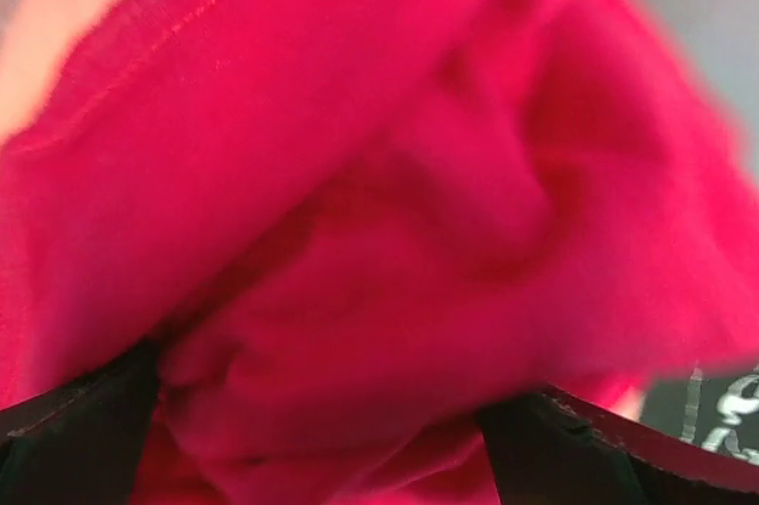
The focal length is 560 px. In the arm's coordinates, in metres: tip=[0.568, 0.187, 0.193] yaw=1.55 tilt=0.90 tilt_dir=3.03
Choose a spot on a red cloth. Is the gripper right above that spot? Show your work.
Red cloth: pixel (398, 186)
Where the gripper would land: (312, 365)
Gap right in the image ≈ 0.013 m
Gap up in the image ≈ 0.040 m
Image right, in the arm's axes = (cos(yaw), sin(yaw)) = (cos(1.55), sin(1.55)) = (0.021, 1.000)
Image up, in the arm's axes = (-sin(yaw), cos(yaw)) = (-1.000, 0.021)
Move = gap right × image right + gap up × image up = 0.013 × (0.021, 1.000) + 0.040 × (-1.000, 0.021) = (-0.040, 0.014) m
Goal = tip + move = (0.568, 0.187) + (-0.040, 0.014) = (0.528, 0.201) m
Distance to move = √((-0.040)² + 0.014²) = 0.042 m
Lined up (within 0.02 m)? 0.042 ≥ 0.02, so no
